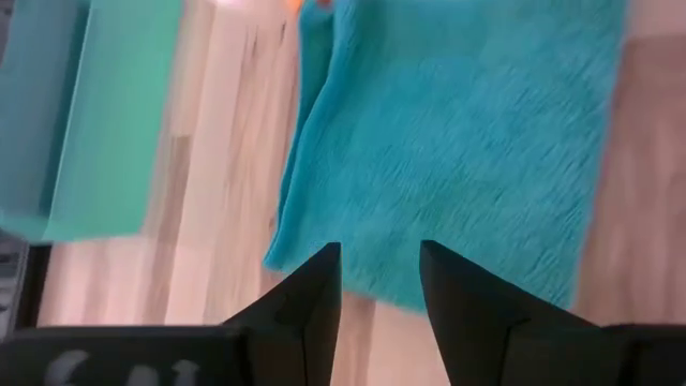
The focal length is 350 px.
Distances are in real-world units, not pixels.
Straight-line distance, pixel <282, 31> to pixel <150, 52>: 130 millimeters.
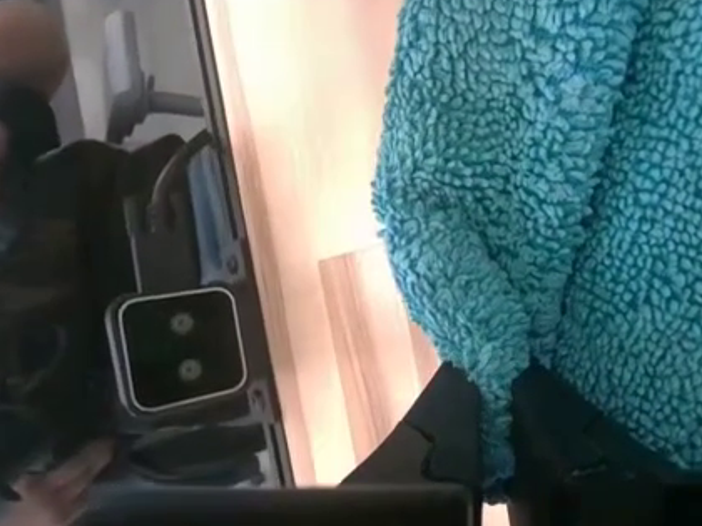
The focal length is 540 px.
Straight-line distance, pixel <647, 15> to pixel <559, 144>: 23 millimeters.
